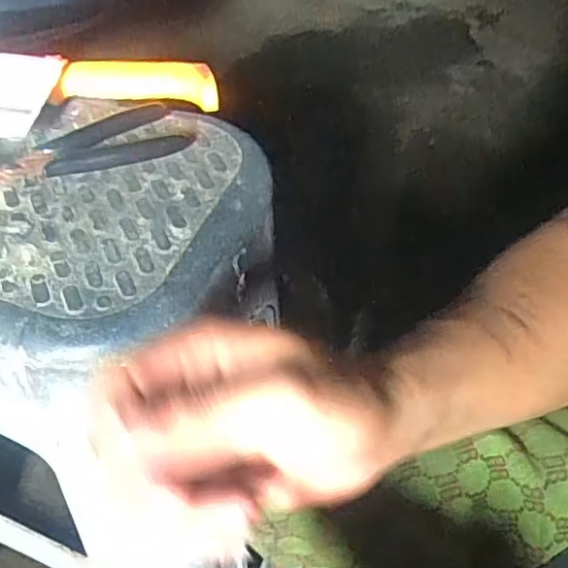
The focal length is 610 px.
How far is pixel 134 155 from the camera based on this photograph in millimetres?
396

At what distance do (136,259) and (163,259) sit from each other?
1.5 centimetres

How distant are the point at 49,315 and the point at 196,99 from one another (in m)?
0.197

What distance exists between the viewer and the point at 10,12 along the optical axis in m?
0.855

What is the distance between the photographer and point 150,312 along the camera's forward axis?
31.2cm

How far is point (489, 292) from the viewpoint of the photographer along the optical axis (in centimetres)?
33.1

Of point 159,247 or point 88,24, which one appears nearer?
point 159,247

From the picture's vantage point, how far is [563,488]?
0.317 m

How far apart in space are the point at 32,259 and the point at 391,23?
1682mm

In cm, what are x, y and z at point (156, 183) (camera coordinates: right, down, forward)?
(-8.1, -6.1, 38.7)

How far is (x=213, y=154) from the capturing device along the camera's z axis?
412 mm

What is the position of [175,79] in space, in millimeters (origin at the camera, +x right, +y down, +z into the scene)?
(-77, -137, 438)

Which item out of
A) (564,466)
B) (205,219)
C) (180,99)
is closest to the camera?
(564,466)

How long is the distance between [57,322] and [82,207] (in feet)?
0.303

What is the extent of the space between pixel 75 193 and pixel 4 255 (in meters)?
0.063

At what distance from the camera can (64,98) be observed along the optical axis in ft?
1.420

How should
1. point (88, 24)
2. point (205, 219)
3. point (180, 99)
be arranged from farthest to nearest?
point (88, 24) → point (180, 99) → point (205, 219)

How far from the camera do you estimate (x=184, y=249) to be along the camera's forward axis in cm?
34.6

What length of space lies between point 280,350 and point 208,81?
26.6 centimetres

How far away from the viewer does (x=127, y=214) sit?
364 millimetres

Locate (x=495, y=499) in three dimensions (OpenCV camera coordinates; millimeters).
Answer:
(112, 116, 324)

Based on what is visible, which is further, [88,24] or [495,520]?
[88,24]
